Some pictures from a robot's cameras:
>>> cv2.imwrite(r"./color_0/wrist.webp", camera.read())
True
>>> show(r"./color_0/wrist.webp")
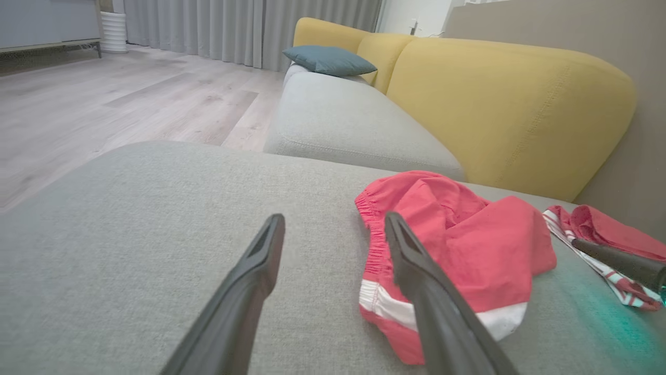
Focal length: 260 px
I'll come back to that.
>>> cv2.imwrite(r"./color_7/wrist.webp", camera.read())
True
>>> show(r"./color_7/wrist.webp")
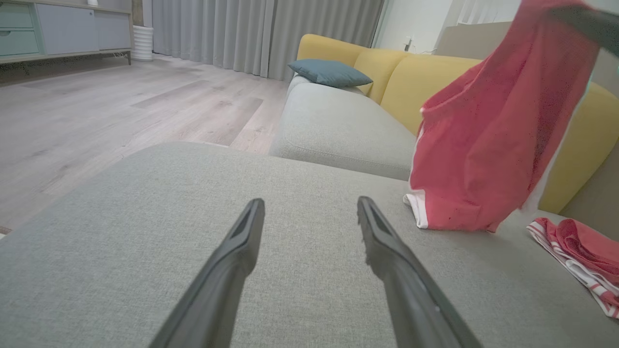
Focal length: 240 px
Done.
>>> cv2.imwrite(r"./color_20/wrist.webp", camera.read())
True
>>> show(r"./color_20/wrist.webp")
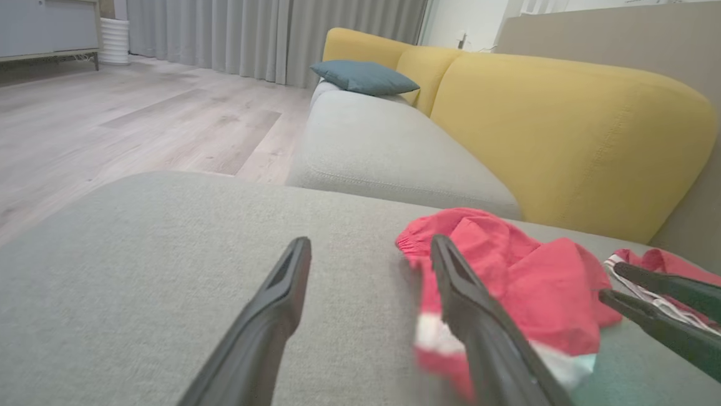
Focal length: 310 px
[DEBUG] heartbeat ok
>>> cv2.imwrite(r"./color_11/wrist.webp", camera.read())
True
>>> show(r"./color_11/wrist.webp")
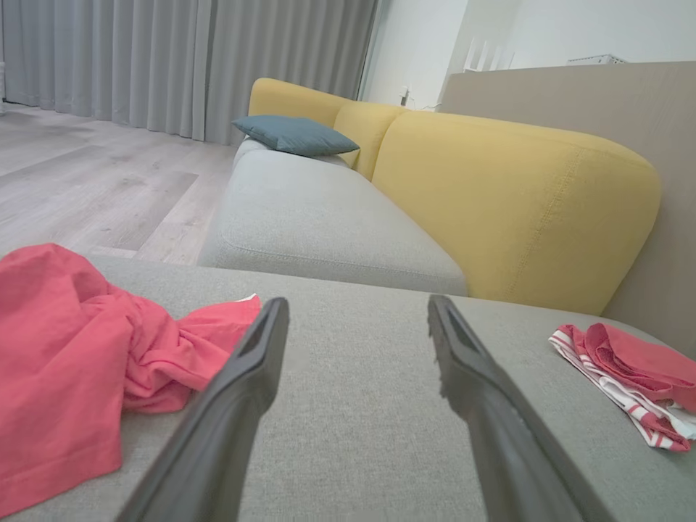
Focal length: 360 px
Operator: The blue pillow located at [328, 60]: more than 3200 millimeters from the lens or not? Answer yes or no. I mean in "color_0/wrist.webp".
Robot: no
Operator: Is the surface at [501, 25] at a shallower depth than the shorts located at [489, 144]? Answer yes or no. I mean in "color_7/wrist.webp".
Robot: no
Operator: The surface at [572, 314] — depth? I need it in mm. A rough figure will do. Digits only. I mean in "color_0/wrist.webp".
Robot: 252
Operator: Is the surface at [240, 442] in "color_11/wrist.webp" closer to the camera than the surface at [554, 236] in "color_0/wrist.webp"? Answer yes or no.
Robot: yes
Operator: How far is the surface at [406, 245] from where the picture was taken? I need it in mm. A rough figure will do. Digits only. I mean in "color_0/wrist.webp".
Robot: 85
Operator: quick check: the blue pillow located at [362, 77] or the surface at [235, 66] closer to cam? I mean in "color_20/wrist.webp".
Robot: blue pillow located at [362, 77]
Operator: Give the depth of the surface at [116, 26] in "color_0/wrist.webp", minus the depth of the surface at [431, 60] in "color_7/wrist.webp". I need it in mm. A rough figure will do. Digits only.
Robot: 1218
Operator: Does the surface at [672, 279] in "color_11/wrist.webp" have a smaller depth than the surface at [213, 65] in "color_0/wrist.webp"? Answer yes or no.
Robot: yes
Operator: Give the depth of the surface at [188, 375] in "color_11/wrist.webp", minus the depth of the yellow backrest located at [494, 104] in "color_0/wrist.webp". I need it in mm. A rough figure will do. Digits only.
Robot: -461
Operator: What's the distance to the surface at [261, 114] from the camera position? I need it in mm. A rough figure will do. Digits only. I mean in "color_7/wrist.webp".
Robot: 1898
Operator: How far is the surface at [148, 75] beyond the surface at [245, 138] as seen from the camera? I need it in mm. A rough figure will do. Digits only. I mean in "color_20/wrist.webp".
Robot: 895
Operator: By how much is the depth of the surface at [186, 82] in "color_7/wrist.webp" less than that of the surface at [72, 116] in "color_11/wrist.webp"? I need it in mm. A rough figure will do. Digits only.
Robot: 823
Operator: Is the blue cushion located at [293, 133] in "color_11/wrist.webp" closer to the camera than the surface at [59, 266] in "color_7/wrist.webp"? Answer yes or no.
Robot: no
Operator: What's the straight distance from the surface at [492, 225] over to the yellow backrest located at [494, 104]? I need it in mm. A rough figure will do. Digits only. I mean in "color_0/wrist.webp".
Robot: 586
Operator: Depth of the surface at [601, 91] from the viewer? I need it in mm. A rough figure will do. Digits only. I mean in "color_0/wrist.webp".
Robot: 546
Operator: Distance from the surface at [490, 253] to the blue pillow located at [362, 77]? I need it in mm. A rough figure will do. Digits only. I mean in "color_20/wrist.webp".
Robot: 1531
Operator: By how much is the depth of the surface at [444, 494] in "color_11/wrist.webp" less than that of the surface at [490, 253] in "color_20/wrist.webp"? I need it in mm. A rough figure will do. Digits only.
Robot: 62
